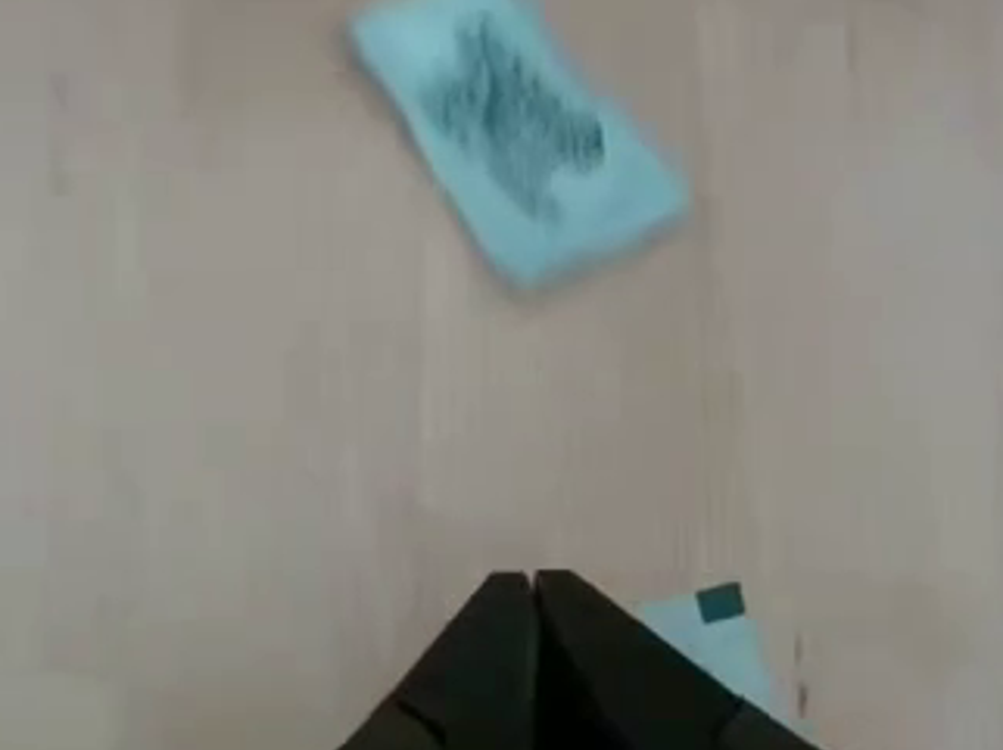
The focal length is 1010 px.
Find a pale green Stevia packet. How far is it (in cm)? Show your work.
Pixel: (559, 182)
Edges: (437, 179), (573, 74)
Apparent size = √((573 − 437)² + (179 − 74)²) = 172 px
True size ≈ 3.0 cm
Depth = focal length × true size ÷ apparent size = 1010 × 3.0 ÷ 172 = 17.6 cm
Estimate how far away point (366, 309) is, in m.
0.168
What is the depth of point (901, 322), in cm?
16.6
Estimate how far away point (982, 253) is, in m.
0.168
